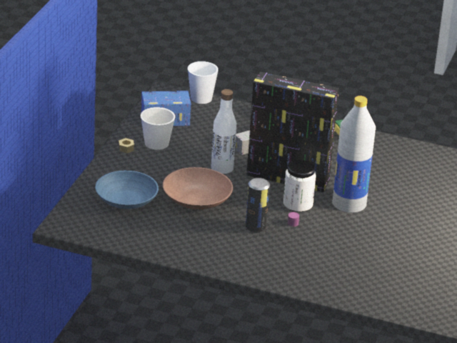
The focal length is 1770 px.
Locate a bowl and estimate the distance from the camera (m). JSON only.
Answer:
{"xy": [198, 187], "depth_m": 4.599}

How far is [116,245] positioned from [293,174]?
49.0cm

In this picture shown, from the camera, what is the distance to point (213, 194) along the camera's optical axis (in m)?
4.578

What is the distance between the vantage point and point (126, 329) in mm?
5389

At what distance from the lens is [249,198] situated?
14.438 feet

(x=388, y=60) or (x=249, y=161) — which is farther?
(x=388, y=60)

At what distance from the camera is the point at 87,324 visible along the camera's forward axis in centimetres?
539.9

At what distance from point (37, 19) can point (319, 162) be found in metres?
0.828

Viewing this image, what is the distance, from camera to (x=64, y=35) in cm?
483.0

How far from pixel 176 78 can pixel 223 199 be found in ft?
7.501

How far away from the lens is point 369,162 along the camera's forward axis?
4.494 meters

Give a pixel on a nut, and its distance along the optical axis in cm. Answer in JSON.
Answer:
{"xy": [126, 145], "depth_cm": 472.7}

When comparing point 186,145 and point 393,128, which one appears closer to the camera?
point 186,145

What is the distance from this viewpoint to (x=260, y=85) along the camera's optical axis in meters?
4.518

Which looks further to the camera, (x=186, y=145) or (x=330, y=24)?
(x=330, y=24)

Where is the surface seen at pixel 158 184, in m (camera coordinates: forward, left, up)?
(4.612, 0.184, -0.033)

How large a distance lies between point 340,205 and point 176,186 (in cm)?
42.8

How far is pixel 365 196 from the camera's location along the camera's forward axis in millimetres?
4552

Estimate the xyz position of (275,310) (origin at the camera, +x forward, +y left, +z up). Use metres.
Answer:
(5.514, -0.148, -0.434)
